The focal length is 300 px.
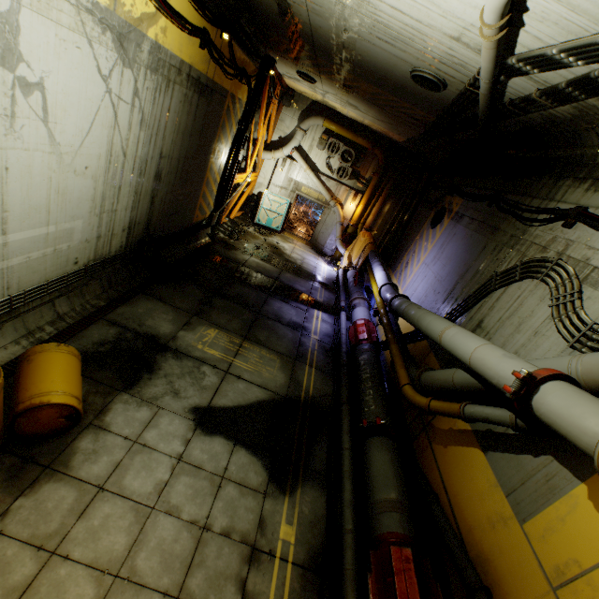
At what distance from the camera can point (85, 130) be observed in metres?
4.93

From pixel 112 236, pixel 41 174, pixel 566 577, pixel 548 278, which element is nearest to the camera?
pixel 566 577

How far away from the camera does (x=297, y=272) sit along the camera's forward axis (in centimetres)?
1399

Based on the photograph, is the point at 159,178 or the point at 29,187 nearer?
the point at 29,187

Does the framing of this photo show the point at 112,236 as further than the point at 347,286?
No

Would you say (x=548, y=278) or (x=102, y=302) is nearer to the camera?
(x=548, y=278)

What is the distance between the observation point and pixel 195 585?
3.64 metres

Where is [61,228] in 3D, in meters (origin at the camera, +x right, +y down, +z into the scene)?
(-4.24, -1.26, 5.34)

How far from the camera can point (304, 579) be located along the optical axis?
4.15 metres

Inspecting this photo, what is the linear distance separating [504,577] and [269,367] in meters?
5.38

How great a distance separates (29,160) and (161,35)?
3495 millimetres

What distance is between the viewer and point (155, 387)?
573 cm

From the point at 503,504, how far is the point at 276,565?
10.9ft

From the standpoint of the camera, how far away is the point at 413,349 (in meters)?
8.59

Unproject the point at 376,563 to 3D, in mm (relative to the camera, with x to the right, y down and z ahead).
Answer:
(1084, 3711, 4203)

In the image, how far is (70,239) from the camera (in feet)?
18.6

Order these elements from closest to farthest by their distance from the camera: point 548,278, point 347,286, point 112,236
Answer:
point 548,278
point 112,236
point 347,286

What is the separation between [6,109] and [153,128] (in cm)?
323

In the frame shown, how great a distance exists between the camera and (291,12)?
6504 millimetres

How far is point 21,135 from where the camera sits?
401 centimetres

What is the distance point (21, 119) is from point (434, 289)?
9387mm

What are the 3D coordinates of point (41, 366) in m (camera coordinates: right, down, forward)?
(-3.72, 0.97, 4.32)

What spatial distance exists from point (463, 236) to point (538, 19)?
5759 mm
